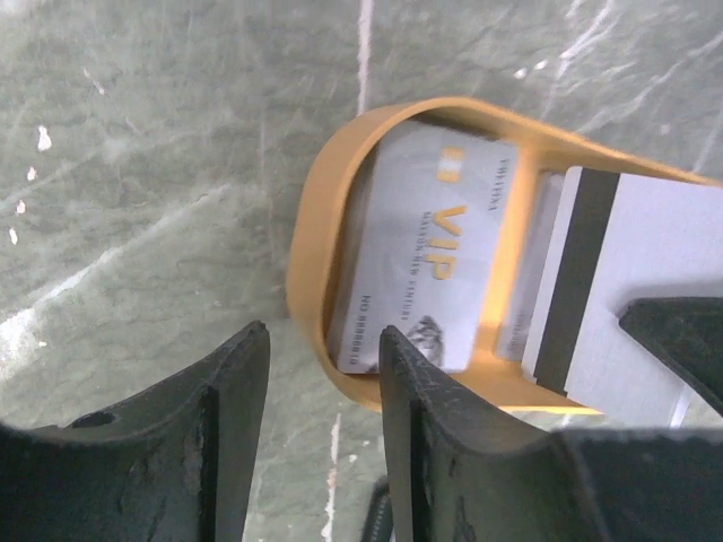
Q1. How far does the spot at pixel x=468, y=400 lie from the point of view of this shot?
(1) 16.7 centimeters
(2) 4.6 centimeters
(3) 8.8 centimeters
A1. (3)

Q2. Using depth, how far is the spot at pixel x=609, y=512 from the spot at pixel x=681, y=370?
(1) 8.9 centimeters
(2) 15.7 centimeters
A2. (2)

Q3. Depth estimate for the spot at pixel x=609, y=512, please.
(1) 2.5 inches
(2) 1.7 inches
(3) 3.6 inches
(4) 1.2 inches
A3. (4)

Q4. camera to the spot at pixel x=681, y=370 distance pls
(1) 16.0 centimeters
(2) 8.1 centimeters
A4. (1)

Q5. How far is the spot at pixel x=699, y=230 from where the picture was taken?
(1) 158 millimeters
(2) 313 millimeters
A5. (1)

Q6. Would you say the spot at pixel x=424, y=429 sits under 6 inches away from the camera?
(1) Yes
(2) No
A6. (1)

